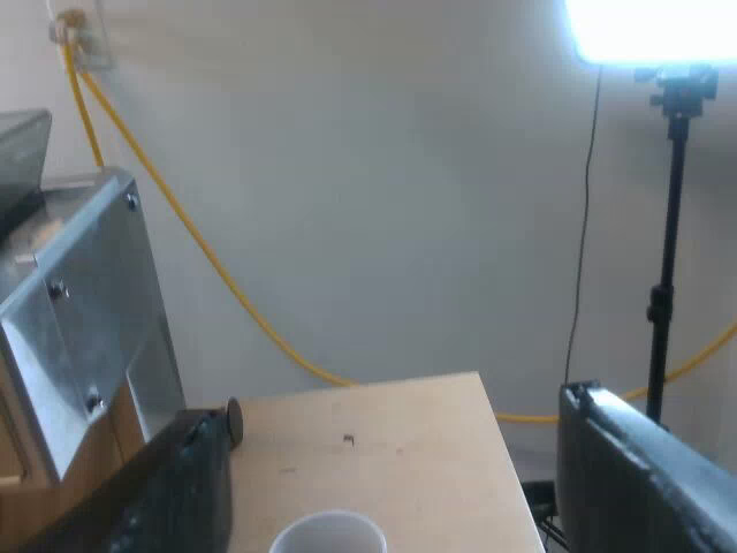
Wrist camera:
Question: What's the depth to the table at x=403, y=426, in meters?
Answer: approximately 0.75 m

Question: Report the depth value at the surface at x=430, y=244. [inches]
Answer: approximately 52 in

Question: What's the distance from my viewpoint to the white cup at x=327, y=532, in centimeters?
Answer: approximately 51 cm

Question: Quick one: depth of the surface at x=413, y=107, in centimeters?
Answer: approximately 121 cm

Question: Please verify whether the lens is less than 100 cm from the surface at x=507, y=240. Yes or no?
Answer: no

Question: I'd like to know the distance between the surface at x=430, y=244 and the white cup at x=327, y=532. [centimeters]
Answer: approximately 85 cm

